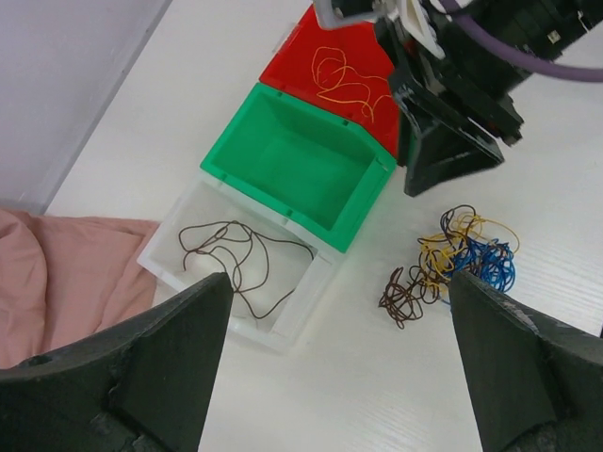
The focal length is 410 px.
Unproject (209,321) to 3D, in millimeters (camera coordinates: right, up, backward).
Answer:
(-28, -29, -128)

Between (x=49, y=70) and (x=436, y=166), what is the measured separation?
555 mm

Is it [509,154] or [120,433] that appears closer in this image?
[120,433]

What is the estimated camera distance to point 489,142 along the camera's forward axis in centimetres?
25.4

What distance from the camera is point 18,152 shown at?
588mm

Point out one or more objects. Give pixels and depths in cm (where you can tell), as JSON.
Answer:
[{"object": "red bin", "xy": [292, 61], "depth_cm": 49.4}, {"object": "clear bin", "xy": [165, 255]}, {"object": "green bin", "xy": [301, 160], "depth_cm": 51.7}]

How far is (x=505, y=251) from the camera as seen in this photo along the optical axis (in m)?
0.399

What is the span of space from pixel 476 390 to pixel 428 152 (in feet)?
0.606

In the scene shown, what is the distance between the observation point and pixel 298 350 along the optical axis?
0.451 meters

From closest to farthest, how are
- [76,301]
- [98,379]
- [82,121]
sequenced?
1. [98,379]
2. [76,301]
3. [82,121]

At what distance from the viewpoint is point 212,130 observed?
1.880 ft

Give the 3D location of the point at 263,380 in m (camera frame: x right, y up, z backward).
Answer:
(-0.041, -0.170, -0.453)

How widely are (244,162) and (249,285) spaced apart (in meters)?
0.150

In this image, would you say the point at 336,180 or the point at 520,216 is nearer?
the point at 520,216

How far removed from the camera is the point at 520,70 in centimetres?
21.5

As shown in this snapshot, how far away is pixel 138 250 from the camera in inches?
19.83

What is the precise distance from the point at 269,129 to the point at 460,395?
371 mm

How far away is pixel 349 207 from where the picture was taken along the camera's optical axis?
433 millimetres
